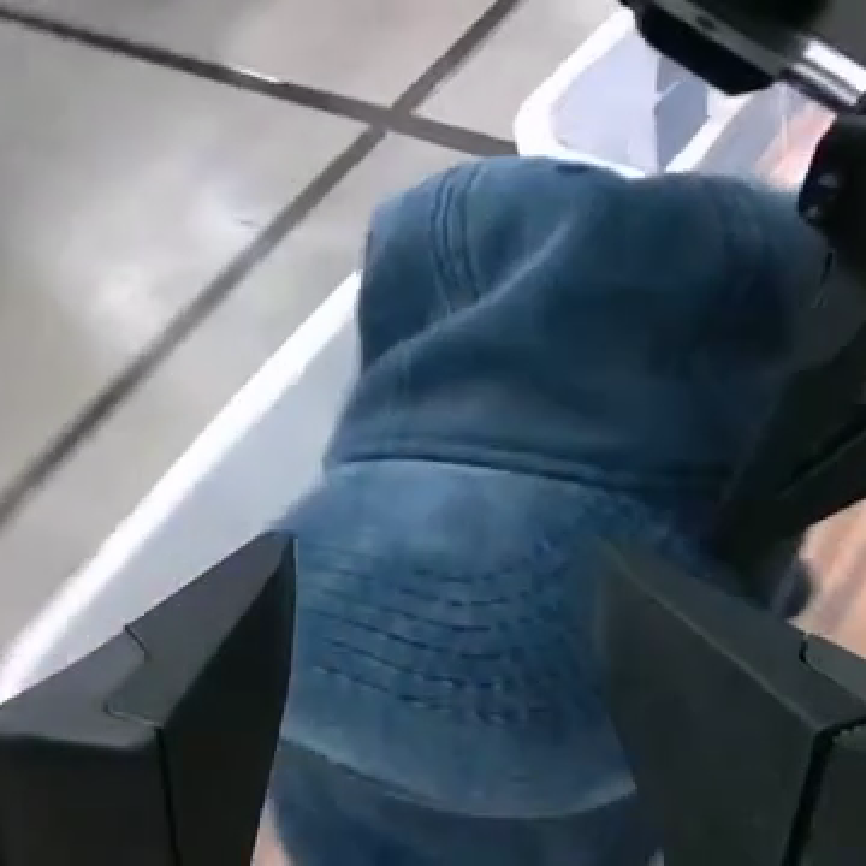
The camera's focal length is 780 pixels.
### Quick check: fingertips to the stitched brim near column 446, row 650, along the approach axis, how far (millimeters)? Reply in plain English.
In the gripper's forward direction, the gap from the tips to the stitched brim near column 446, row 650 measures 33 mm.

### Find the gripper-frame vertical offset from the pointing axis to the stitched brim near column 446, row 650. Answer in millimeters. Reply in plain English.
The up/down offset of the stitched brim near column 446, row 650 from the tool axis, in the gripper's own frame, is 36 mm down.

